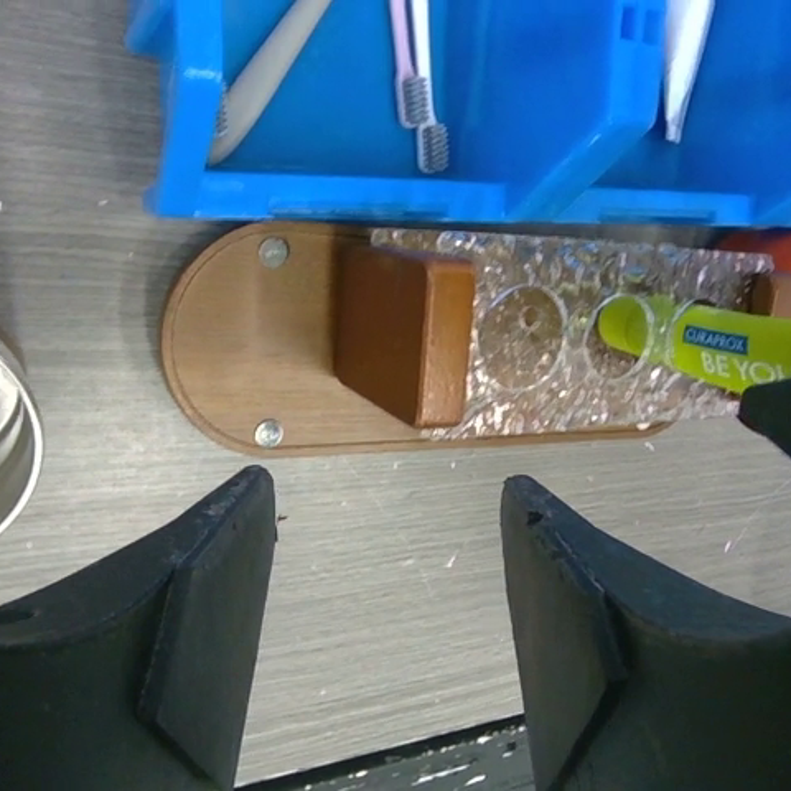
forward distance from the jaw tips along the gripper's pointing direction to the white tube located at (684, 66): 28.4 cm
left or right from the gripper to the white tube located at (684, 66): right
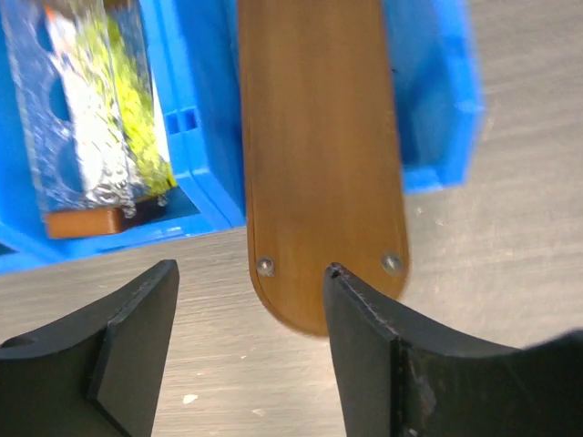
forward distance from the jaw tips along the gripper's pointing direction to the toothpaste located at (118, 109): 17.8 cm
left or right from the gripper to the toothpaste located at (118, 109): left
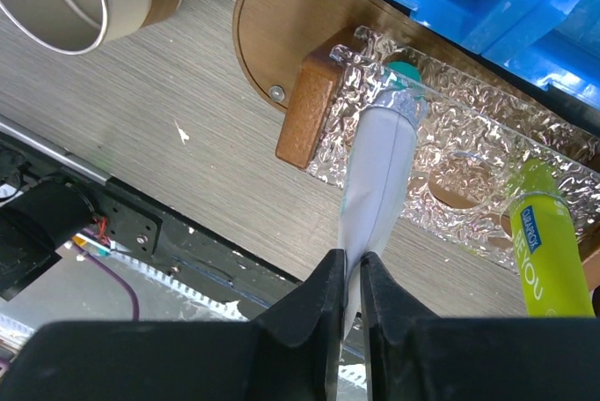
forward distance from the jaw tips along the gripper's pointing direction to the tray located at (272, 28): 16.5 cm
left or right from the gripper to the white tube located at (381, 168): right
